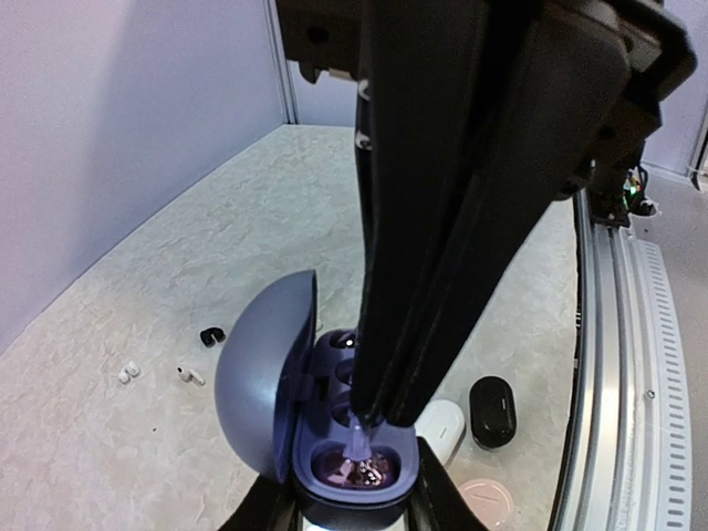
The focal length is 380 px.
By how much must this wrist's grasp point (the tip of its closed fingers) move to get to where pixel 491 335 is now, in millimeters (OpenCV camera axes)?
(146, 26, 275)

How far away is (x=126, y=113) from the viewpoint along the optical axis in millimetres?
557

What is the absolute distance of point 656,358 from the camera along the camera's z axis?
0.997ft

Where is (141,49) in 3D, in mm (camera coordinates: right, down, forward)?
(-382, -383, 539)

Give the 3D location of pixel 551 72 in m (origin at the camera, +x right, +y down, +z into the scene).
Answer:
(0.030, -0.028, 0.047)

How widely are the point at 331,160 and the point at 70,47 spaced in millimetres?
535

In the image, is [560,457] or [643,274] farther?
[643,274]

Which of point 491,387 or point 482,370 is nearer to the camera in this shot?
point 491,387

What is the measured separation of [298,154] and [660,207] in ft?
2.39

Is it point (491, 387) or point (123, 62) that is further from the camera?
point (123, 62)

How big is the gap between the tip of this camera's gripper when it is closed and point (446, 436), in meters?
0.21

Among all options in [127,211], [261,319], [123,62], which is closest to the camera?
[261,319]

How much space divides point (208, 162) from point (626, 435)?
2.797 ft

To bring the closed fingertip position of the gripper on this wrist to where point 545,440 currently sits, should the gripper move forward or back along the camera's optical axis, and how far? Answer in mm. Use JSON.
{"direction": "forward", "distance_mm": 177}

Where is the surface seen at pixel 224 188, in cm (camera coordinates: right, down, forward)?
(-24.4, -13.7, 69.1)

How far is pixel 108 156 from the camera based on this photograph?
54.8 centimetres

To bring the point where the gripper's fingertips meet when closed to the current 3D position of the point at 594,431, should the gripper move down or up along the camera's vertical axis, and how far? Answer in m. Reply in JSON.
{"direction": "down", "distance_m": 0.102}

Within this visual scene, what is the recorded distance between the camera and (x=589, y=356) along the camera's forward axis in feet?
1.07

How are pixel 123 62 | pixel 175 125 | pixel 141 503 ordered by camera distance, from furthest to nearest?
pixel 175 125 → pixel 123 62 → pixel 141 503

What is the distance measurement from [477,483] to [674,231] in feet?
1.75

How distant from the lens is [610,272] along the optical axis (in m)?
0.41

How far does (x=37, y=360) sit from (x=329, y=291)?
42.7 centimetres

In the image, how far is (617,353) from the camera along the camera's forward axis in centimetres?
32.1

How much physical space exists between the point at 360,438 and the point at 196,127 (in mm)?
789

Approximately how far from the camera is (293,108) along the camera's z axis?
98.7 centimetres

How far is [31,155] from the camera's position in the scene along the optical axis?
41.5 centimetres

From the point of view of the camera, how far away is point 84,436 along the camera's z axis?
302mm
